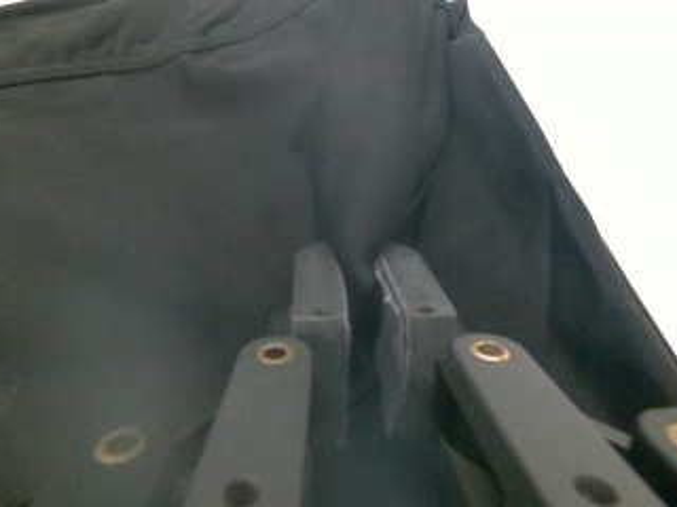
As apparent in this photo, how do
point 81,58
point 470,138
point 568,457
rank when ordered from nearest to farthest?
point 568,457 < point 470,138 < point 81,58

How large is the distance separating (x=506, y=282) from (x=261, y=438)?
0.262 feet

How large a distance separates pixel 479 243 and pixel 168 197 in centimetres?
9.2

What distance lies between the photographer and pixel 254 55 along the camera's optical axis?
5.96 inches

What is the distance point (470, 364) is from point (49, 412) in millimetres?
120

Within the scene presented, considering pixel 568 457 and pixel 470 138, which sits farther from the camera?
pixel 470 138

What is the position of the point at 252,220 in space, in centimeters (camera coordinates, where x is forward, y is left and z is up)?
(13.5, 2.6, 1.0)

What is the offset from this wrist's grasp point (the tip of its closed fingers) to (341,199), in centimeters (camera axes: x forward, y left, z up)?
(0.6, 0.2, 2.0)

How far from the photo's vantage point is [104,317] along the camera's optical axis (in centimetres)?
13.3

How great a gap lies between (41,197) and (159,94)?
0.052m

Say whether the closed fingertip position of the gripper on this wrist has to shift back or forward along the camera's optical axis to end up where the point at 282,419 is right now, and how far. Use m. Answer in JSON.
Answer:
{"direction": "back", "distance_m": 0.056}

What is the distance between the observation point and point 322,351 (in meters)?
0.078

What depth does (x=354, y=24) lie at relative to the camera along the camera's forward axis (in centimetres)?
14.7

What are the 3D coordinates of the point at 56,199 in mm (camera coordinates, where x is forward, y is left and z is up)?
(144, 92, 18)

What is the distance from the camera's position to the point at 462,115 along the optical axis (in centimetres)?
13.1

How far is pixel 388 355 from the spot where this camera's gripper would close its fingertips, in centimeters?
3.0

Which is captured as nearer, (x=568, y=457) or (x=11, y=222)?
(x=568, y=457)

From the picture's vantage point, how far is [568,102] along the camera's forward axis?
14.8 cm

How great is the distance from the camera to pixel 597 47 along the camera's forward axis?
0.156m

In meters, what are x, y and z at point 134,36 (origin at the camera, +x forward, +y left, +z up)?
(0.170, 0.078, 0.082)

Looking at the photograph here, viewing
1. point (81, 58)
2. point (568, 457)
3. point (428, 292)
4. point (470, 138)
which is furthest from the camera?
point (81, 58)

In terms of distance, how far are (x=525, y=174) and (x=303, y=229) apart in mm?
59

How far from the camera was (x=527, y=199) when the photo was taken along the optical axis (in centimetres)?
11.4

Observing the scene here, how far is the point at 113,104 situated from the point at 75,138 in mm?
18

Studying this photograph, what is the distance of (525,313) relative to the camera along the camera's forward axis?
10.9cm

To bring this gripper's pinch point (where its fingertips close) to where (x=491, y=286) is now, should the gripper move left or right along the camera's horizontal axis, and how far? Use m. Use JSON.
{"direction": "right", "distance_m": 0.035}

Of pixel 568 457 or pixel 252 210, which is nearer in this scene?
pixel 568 457
